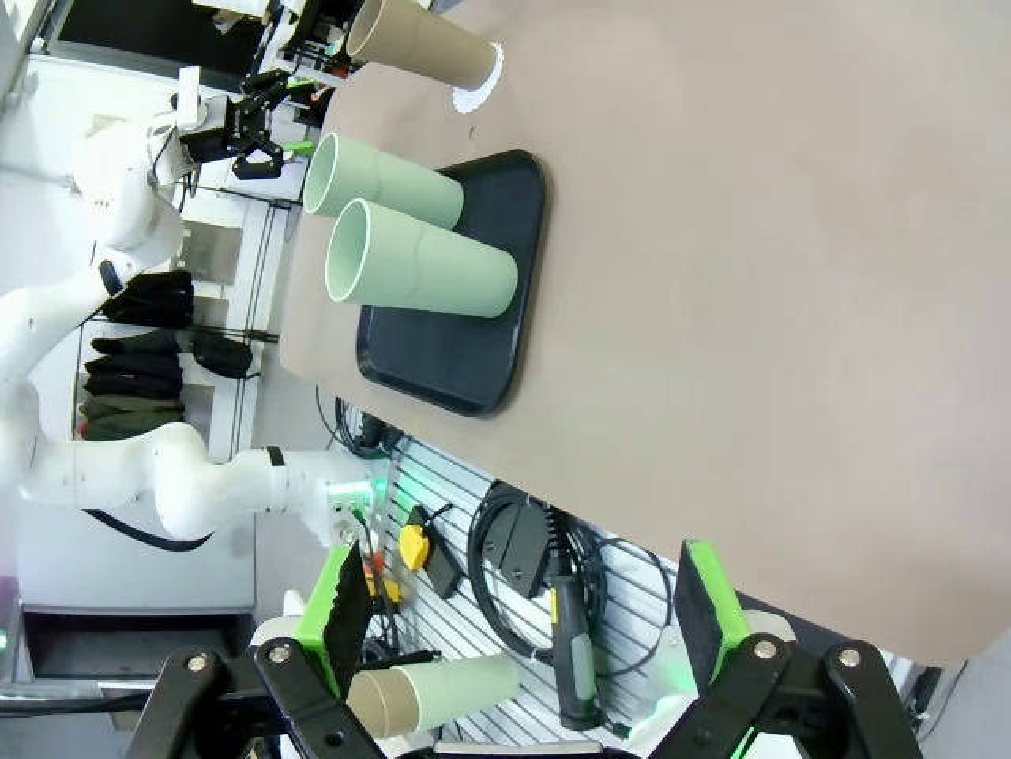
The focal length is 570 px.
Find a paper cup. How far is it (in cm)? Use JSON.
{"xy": [387, 260], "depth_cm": 43.1}
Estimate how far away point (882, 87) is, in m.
0.268
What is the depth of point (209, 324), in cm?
394.6
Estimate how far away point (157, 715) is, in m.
0.074
